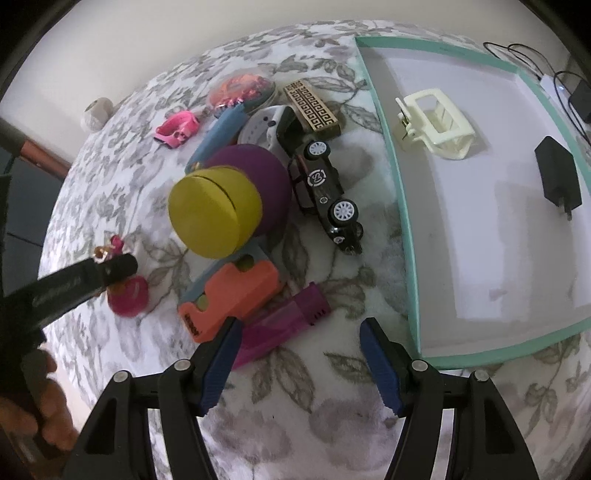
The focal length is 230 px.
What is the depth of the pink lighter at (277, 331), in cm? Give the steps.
Physical size ~ 1.9 cm
Endpoints: (266, 313), (284, 342)
Size in the image = sqrt((284 - 266)**2 + (342 - 313)**2) = 34 px
Depth = focal length * physical size / size in the image = 230 * 1.9 / 34 = 12.9 cm
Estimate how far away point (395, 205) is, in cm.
13.0
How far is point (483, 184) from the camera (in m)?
0.113
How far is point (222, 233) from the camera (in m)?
0.097
